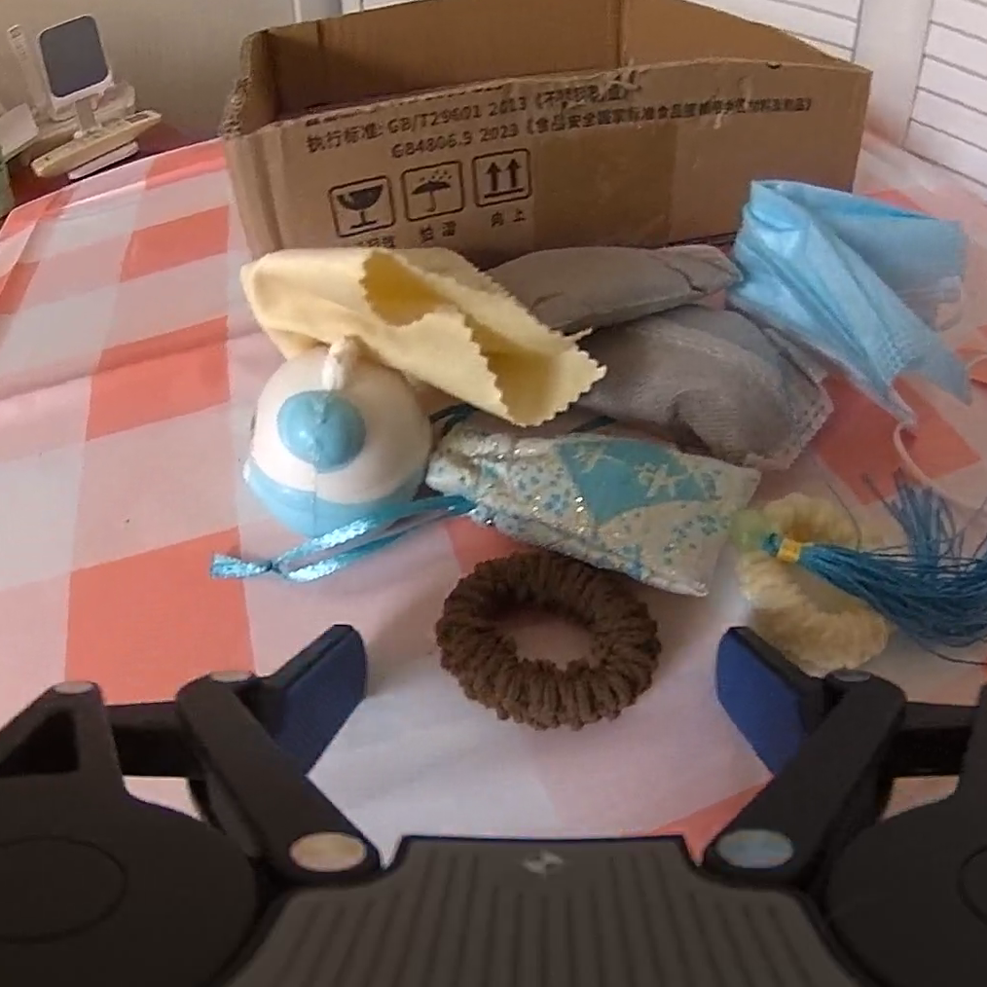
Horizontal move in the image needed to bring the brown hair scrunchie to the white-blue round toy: left.
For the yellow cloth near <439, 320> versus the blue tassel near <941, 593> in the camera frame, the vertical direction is up.
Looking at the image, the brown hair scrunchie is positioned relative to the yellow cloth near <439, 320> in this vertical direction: down.
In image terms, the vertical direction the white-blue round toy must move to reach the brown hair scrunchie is down.
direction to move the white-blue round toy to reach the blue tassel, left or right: right
